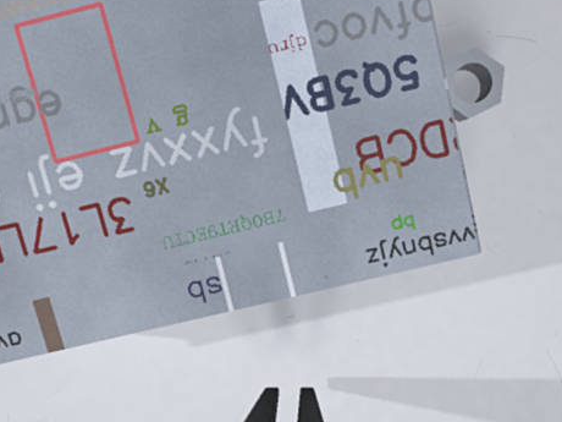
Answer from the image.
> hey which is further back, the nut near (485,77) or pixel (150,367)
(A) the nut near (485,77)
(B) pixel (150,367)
B
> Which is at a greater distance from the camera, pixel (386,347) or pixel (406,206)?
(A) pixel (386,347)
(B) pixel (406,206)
A
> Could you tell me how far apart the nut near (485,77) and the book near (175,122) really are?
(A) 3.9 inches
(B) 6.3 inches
A
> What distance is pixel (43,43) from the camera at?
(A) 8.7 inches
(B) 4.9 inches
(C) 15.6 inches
B
